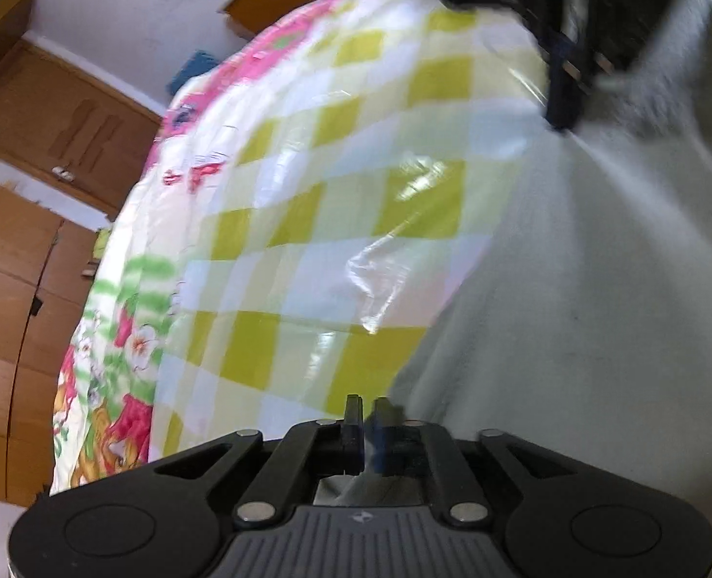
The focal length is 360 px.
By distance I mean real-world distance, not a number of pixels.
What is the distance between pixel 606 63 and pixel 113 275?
0.851 meters

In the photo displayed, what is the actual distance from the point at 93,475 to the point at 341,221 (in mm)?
523

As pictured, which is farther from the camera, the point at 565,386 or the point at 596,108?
the point at 596,108

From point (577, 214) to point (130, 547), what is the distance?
7.47 inches

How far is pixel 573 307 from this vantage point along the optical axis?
0.133m

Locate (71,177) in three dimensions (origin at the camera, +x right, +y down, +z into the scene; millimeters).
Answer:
(-1946, -817, 1835)

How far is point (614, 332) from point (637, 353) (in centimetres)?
1.3

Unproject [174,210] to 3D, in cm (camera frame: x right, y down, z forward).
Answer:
(-27.2, -12.3, 49.0)

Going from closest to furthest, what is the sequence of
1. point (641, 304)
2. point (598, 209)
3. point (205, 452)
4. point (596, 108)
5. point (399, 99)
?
point (205, 452) < point (641, 304) < point (598, 209) < point (596, 108) < point (399, 99)

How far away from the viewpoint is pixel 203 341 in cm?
31.1

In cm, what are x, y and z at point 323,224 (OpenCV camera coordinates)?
(-2.3, -4.6, 25.7)

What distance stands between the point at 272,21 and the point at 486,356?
1.551 m

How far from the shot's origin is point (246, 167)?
0.376 metres

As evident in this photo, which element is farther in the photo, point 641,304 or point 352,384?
point 352,384

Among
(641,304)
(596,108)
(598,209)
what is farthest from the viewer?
(596,108)

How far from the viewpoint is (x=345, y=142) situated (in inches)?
11.21

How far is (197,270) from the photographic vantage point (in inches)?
14.77

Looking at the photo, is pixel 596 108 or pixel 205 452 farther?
pixel 596 108

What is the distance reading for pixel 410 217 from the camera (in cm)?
21.3

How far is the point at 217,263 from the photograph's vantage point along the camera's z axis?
35.7 centimetres

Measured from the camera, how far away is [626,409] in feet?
0.336

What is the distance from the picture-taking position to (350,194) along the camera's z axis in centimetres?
25.1

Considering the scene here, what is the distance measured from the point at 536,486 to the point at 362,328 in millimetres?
151
